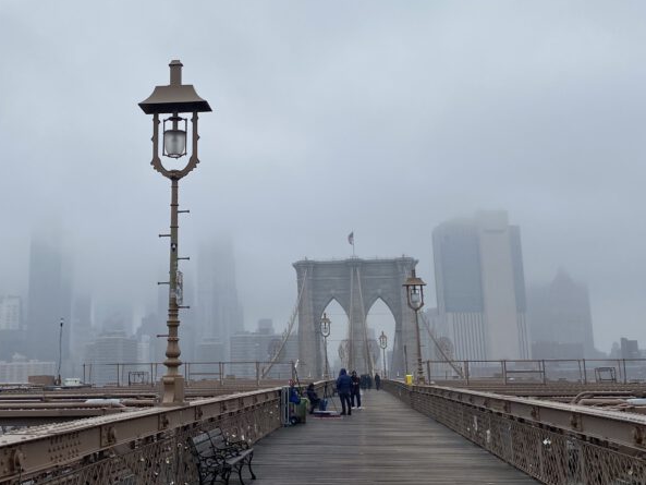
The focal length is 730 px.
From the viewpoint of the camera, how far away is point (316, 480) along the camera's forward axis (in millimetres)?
9731

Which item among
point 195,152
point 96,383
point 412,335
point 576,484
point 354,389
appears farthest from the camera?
point 412,335

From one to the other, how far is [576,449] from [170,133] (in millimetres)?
6250

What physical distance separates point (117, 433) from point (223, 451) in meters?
2.89

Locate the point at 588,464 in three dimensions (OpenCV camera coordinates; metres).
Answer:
(2.51, 2.11, 7.56)

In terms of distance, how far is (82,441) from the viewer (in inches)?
203

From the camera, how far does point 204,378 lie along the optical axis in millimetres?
44438

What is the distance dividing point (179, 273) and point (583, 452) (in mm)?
5379

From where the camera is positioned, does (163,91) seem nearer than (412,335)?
Yes

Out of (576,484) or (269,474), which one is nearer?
(576,484)

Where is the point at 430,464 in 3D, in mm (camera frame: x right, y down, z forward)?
(1569, 3314, 11530)

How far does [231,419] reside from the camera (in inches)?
465

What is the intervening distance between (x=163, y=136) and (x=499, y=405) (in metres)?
6.35

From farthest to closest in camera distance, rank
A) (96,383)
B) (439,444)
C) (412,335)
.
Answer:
(412,335), (96,383), (439,444)

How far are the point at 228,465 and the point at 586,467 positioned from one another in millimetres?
3612

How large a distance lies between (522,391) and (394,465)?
720 inches

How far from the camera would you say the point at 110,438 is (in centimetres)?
574

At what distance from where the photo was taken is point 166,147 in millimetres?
9928

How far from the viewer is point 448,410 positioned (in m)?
19.5

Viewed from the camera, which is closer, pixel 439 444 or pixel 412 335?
pixel 439 444

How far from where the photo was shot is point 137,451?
664cm

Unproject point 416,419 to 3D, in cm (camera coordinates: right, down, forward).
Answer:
(273, 528, 2298)

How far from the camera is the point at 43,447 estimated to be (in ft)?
14.9
